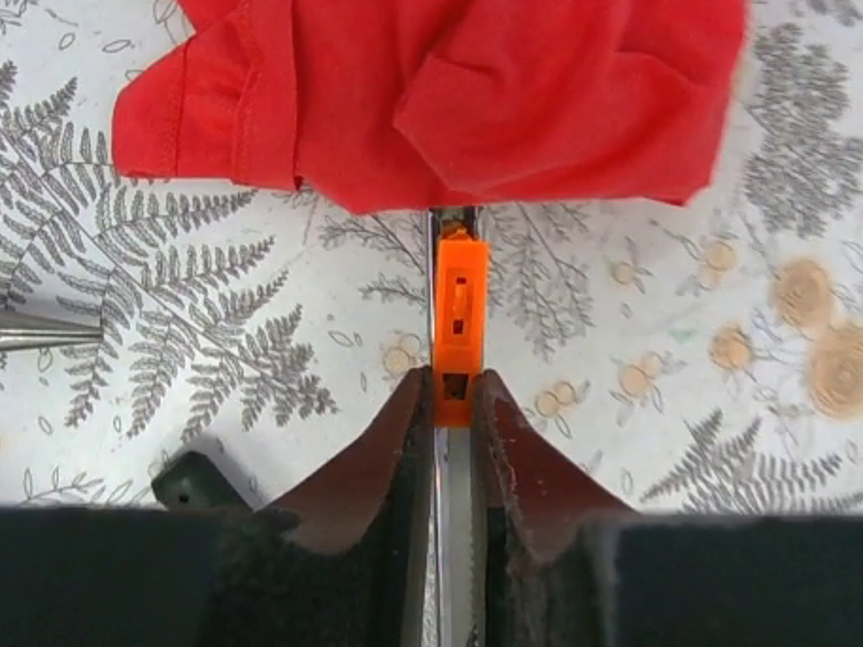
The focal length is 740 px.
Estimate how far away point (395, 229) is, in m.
0.265
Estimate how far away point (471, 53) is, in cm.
21.0
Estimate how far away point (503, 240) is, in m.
0.274
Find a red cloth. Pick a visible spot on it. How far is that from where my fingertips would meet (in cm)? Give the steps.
Where the fingertips would meet: at (452, 382), depth ≈ 14.9 cm
Red cloth: at (442, 16), depth ≈ 21.4 cm
Forward = object depth − fingertip depth = 21.4 − 14.9 = 6.5 cm
Right of the fingertips ≈ -0.3 cm
Down from the fingertips ≈ -9.8 cm
Total distance = √(forward² + right² + down²) = √(6.5² + (-0.3)² + (-9.8)²) = 11.8 cm
